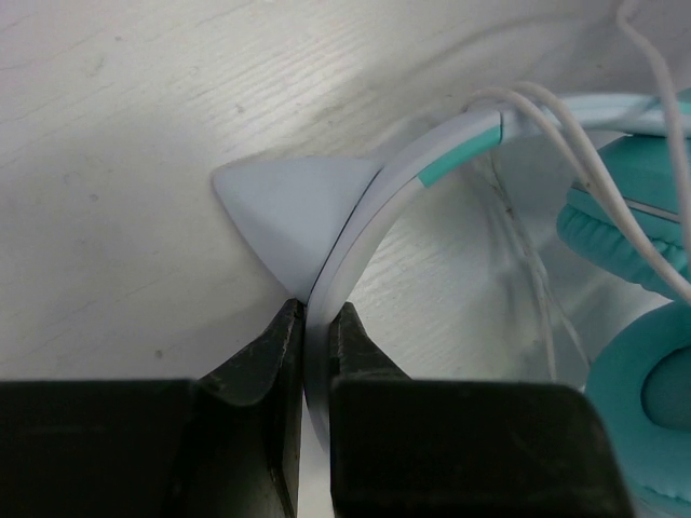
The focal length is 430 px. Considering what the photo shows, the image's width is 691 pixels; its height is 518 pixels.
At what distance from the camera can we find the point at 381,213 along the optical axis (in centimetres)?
10.8

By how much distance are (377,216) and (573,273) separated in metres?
0.127

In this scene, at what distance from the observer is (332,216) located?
11.6cm

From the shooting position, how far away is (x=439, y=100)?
15.2 centimetres

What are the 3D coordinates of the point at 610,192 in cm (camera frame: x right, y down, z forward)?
(6.7, -1.7, 10.3)

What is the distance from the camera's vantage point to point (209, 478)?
0.044 metres

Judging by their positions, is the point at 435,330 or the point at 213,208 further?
the point at 435,330

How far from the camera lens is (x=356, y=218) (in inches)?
4.36

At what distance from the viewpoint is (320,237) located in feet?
0.383

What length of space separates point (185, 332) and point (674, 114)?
5.80 inches

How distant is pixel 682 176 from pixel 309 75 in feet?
0.344

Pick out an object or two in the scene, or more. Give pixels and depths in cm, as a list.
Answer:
- pale headband (356, 232): 11.1 cm
- ear cups (637, 378): 14.7 cm

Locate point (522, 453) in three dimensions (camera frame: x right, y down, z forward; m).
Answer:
(0.014, 0.015, 0.032)

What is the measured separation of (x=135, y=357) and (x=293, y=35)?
0.114 metres

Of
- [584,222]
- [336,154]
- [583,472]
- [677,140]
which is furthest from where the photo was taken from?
[336,154]

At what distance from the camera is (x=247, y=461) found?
0.057 m

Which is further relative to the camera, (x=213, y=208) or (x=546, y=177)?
(x=546, y=177)

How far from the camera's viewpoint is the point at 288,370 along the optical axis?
0.088 m
